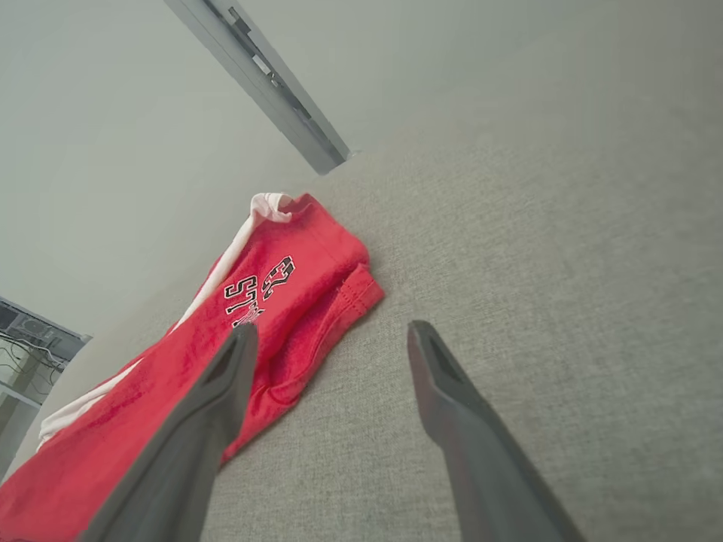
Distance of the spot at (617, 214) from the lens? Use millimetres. 149 millimetres.
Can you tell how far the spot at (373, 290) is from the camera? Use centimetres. 19.6 centimetres.
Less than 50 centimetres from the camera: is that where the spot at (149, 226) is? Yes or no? No.
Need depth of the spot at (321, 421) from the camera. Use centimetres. 17.4 centimetres.
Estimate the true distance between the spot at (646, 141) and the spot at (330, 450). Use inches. 7.3 inches.
